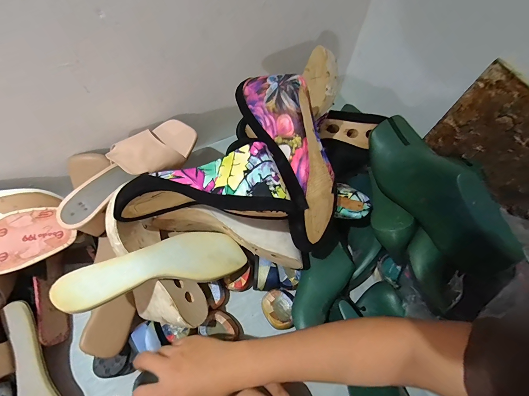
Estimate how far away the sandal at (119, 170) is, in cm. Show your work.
Edge pixels: (61, 226), (181, 121)
True size ≈ 25.7 cm
Apparent size = √((181 - 61)² + (226 - 121)²) = 159 px
Focal length ≈ 270 px
Distance from the camera = focal length × true size / apparent size = 270 × 25.7 / 159 = 43.6 cm
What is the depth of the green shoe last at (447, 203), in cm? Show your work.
Edge pixels: (376, 126), (512, 265)
True size ≈ 25.4 cm
Apparent size = √((512 - 376)² + (265 - 126)²) = 194 px
Distance from the camera = focal length × true size / apparent size = 270 × 25.4 / 194 = 35.4 cm
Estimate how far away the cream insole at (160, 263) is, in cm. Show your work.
Edge pixels: (49, 295), (240, 247)
True size ≈ 27.5 cm
Apparent size = √((240 - 49)² + (295 - 247)²) = 197 px
Distance from the camera = focal length × true size / apparent size = 270 × 27.5 / 197 = 37.7 cm
